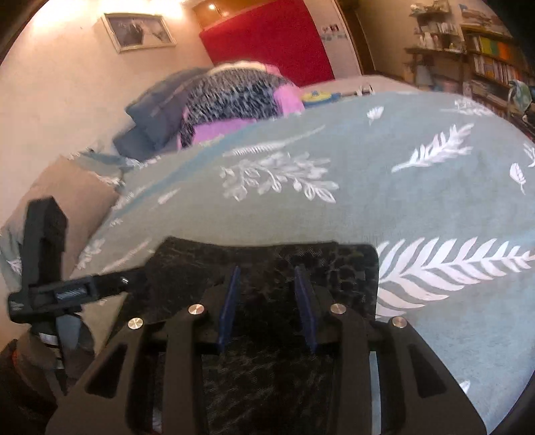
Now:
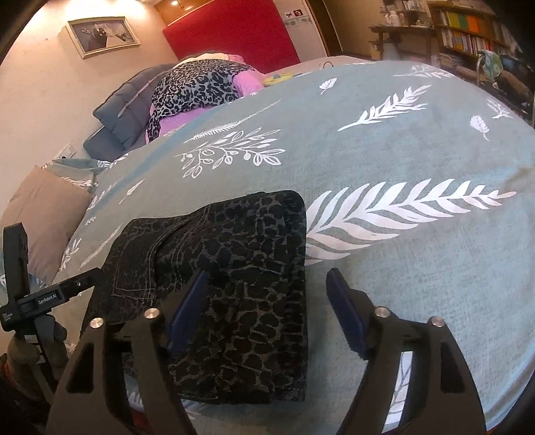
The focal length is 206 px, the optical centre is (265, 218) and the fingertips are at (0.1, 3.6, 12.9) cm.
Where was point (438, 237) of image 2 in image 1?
[479, 300]
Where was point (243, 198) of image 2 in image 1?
[314, 246]
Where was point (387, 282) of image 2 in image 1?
[435, 343]
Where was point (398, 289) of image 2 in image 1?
[443, 349]
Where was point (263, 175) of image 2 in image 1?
[317, 212]
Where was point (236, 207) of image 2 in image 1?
[305, 255]
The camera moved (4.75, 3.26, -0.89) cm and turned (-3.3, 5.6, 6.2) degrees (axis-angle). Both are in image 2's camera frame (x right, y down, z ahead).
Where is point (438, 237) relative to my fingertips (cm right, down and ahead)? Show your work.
Match in image 1: (479, 300)
Lens distortion: too large to triangulate
Depth by eye ≈ 13.0 cm
Right of the camera ≈ 15.1 cm
Down from the camera ≈ 1.6 cm
From the fingertips = (right, down, depth) − fingertips = (15.1, 1.6, 13.0) − (0.1, 3.6, 12.9) = (15.0, -2.0, 0.1) cm
Is that point where the fingertips would close? no
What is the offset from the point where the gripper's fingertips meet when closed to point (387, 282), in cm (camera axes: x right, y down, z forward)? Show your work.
Match in image 1: (435, 343)
Lens distortion: too large to triangulate
Depth by eye ≈ 12.9 cm
Right of the camera ≈ 9.2 cm
Down from the camera ≈ 4.8 cm
From the fingertips = (right, down, depth) − fingertips = (9.2, 4.8, 12.9) − (0.1, 3.6, 12.9) = (9.1, 1.2, 0.0) cm
Is that point where the fingertips would close? no
